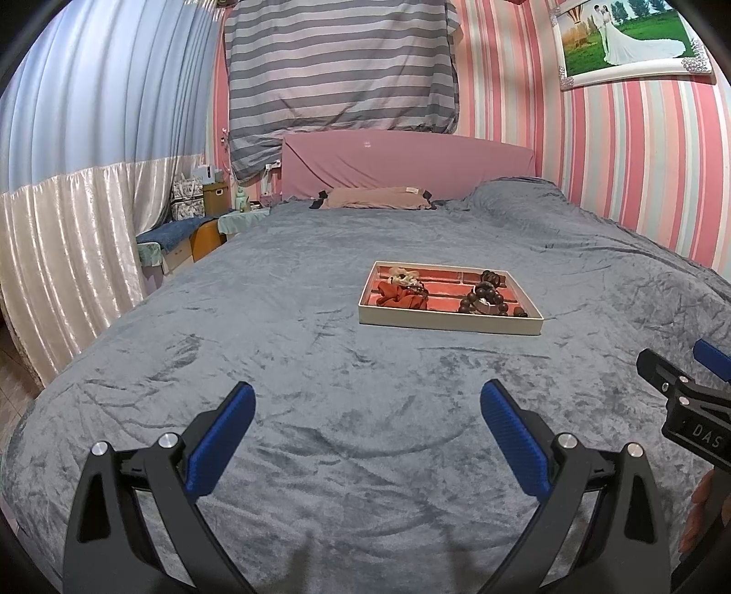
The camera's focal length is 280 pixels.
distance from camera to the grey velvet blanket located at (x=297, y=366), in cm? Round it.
about 38 centimeters

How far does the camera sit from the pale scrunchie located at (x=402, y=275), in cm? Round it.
about 64 centimeters

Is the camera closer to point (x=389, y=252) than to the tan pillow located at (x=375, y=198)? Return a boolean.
true

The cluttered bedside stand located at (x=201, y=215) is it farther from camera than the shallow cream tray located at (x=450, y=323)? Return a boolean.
true

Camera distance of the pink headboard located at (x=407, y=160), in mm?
about 1869 millimeters

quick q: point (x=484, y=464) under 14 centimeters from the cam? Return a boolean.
false

